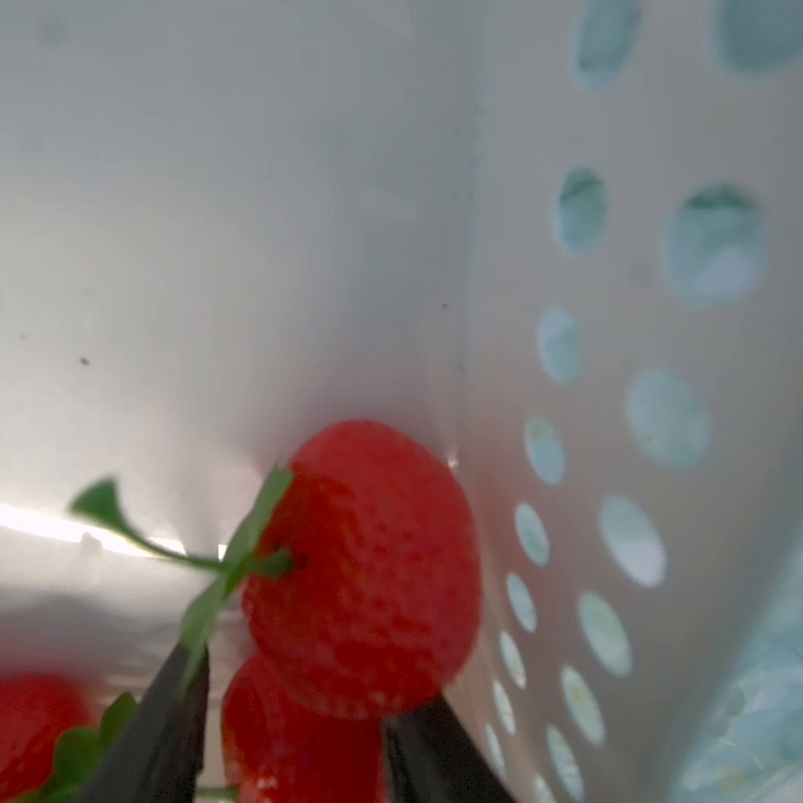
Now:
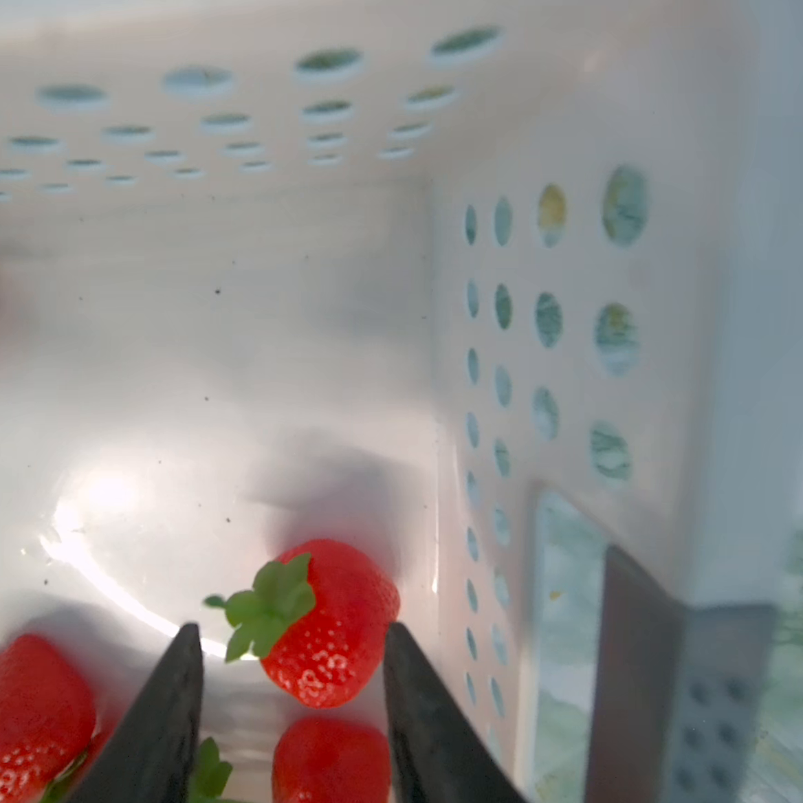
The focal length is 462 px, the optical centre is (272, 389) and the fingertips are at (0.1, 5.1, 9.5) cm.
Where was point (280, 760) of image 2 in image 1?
[231, 719]
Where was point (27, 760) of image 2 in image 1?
out of view
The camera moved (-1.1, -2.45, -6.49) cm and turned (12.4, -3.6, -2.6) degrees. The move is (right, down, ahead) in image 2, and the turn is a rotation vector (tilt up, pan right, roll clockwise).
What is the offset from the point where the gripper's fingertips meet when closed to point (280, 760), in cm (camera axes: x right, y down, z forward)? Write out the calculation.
Same point in image 1: (231, 719)
Lens distortion: small
With the camera's turn undone = (231, 719) rotated by (-12.4, 3.6, 2.6) degrees = (234, 896)
Shift in y = 896 − 760 = 136 px
Pixels from centre = 896 − 389 = 507 px
Depth = (focal length × move down − pixels from centre × move ahead) ÷ shift = (462 × (-2.45) − 507 × (-6.49)) ÷ 136 = (-1131.9 − (-3290.43)) ÷ 136 = 2158.53 ÷ 136 = 15.9 cm
Right of the camera ≈ 0.2 cm
Down from the camera ≈ 12.0 cm
Offset = (right, down, depth) − fingertips = (0.2, 12.0, 15.9) − (0.1, 5.1, 9.5) = (0.1, 6.9, 6.4) cm
Is that point where the fingertips would close? no
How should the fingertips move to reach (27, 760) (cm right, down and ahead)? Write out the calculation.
Same point in image 1: out of view, so can't triangulate
Depth by eye ≈ 13.5 cm
Right of the camera ≈ -7.2 cm
Down from the camera ≈ 10.2 cm
Offset = (right, down, depth) − fingertips = (-7.2, 10.2, 13.5) − (0.1, 5.1, 9.5) = (-7.3, 5.1, 4.0) cm
Is that point where the fingertips would close? no
